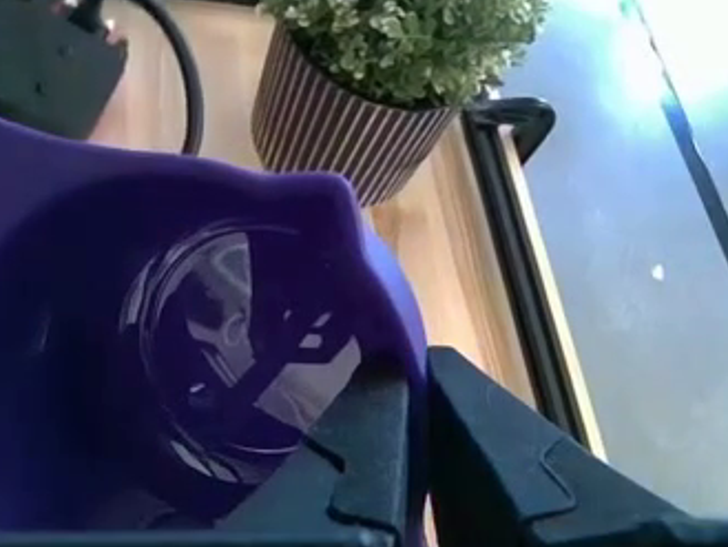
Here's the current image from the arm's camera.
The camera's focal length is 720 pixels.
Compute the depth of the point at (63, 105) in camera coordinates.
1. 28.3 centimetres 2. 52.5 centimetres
1.
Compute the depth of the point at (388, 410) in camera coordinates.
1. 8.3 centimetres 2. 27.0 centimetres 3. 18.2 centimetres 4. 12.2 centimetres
1.
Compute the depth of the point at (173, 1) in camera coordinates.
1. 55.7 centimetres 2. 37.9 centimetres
1.
